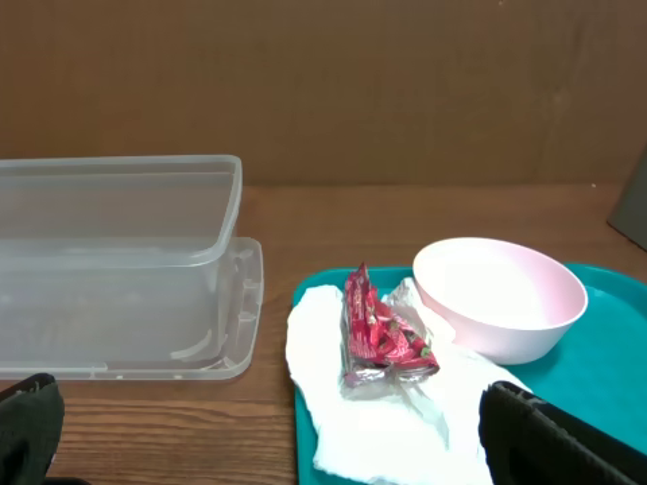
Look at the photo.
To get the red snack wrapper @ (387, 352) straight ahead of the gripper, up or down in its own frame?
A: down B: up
A
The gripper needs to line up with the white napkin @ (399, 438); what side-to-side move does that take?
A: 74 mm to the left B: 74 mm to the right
B
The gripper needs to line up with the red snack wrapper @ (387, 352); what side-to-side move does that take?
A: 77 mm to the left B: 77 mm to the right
B
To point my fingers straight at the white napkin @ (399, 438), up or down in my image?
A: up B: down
B
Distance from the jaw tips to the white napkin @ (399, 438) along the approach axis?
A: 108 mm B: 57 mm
A
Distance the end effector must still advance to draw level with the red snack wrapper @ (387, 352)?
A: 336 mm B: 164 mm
B
